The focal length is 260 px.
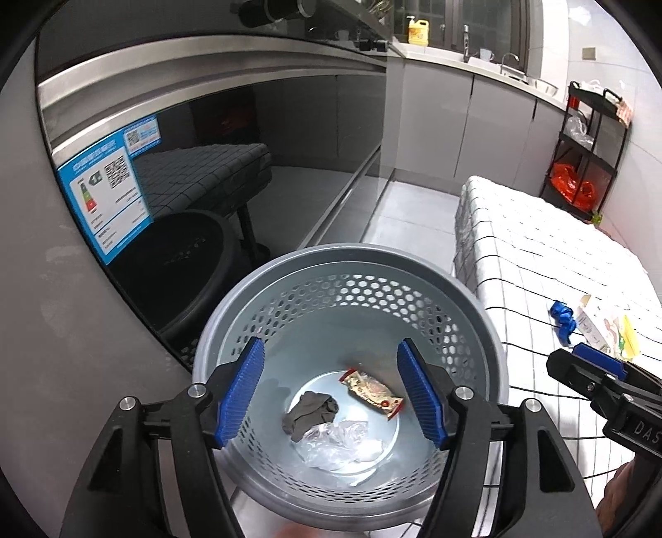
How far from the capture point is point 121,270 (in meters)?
0.119

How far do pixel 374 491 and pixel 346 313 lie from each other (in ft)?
0.722

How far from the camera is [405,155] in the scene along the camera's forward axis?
126.4 centimetres

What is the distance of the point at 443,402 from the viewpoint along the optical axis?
6.8 cm

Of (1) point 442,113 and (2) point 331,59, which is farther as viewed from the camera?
(1) point 442,113

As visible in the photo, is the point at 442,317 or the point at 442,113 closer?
the point at 442,317

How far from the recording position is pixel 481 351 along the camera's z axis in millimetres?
201

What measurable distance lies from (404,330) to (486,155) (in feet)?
4.172

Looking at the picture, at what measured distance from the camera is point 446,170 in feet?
4.015

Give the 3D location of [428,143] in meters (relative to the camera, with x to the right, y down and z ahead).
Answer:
(0.522, -0.719, 1.163)

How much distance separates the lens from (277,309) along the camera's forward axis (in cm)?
27.8

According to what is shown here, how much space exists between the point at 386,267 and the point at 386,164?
903 mm

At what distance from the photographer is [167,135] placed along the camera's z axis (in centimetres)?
12.0

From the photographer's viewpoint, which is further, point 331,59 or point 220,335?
point 331,59

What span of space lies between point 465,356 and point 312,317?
19.1 cm

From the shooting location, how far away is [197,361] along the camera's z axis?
0.577 ft

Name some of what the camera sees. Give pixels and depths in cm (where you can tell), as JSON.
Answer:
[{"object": "grey perforated waste basket", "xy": [475, 306], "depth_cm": 21.4}, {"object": "black shelf cart", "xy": [587, 153]}, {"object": "red-gold wrapper", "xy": [372, 390], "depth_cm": 39.9}]

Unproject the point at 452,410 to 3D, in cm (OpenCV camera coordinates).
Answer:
(3.9, 4.2, 6.6)
